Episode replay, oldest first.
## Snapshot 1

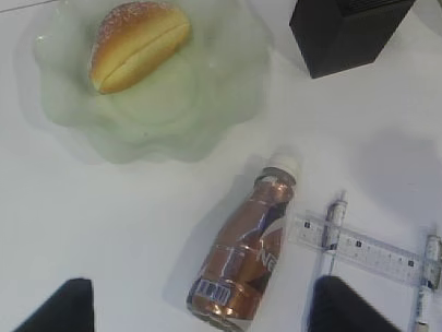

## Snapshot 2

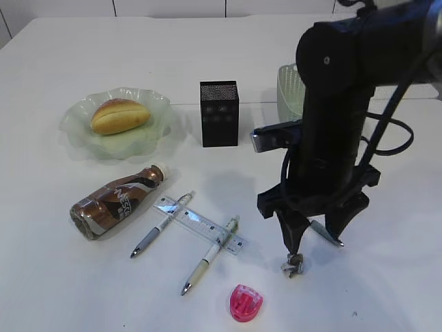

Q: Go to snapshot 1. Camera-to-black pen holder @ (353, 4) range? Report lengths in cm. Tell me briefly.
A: Depth: 48.0 centimeters.
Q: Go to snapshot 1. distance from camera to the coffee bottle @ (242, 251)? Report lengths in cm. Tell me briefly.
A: 44.8 centimeters, roughly.
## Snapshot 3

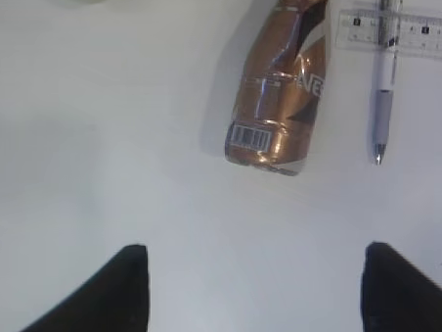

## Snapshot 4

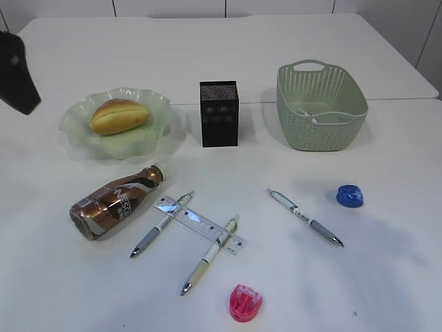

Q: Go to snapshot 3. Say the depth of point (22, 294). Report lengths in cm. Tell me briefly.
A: It's about 39.4 centimeters away.
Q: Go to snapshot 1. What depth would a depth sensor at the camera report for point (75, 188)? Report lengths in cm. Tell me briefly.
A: The camera is 51.1 centimeters from point (75, 188).
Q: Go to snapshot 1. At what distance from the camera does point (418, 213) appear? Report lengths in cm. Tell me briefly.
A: Around 53.3 centimeters.
